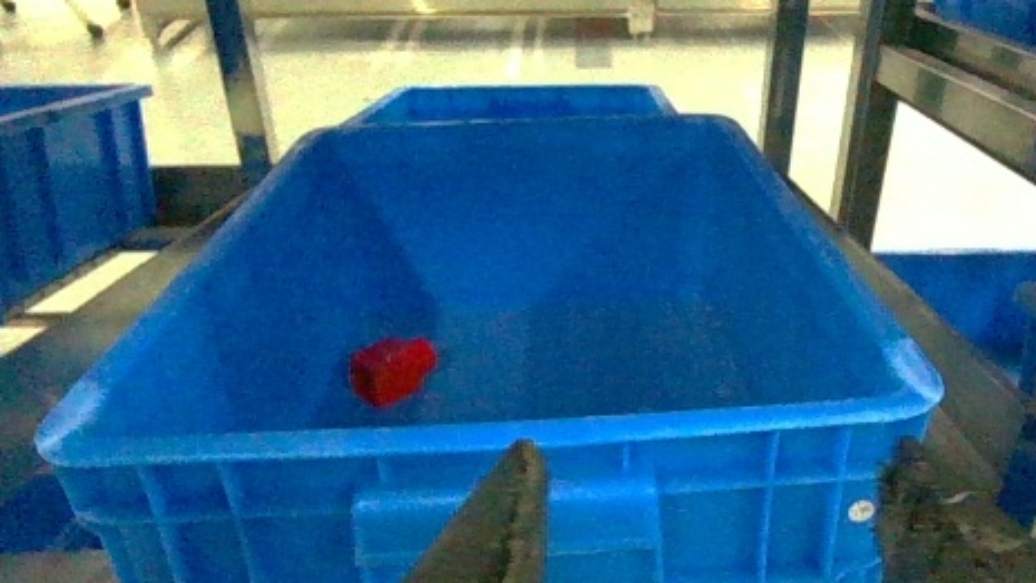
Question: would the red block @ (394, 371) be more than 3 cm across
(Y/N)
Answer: Y

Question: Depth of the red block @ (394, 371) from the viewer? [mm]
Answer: About 620 mm

